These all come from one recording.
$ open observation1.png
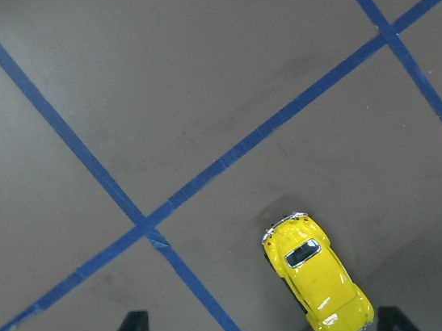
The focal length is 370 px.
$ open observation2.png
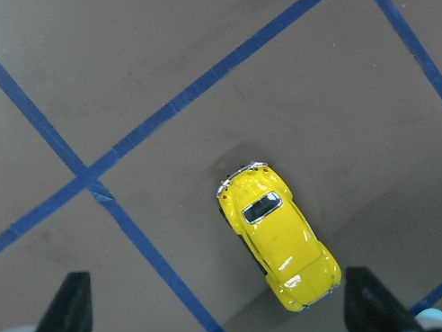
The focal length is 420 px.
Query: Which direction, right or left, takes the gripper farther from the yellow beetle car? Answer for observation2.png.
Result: Left
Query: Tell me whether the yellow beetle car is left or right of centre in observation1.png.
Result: Right
